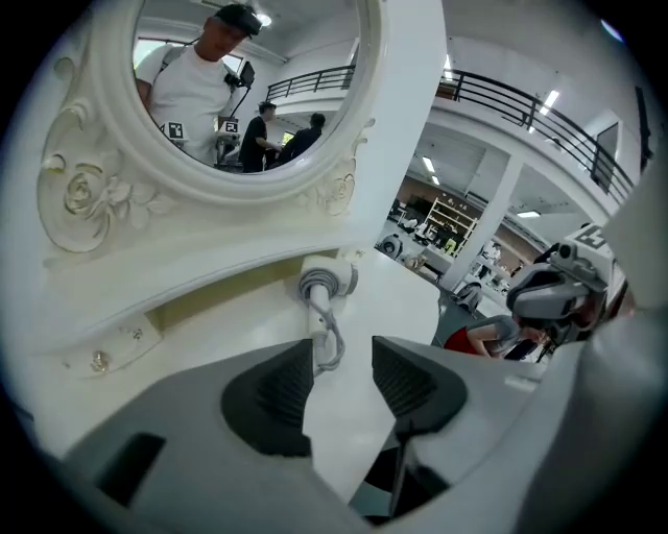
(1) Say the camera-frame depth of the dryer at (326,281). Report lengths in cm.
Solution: approximately 29.4 centimetres
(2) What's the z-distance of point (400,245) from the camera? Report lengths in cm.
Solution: approximately 254.0 centimetres
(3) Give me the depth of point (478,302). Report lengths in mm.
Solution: approximately 2090 millimetres
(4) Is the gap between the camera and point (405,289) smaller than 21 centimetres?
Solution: no
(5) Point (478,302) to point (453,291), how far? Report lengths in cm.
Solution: approximately 48.8 centimetres
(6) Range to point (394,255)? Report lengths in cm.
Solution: approximately 259.2 centimetres
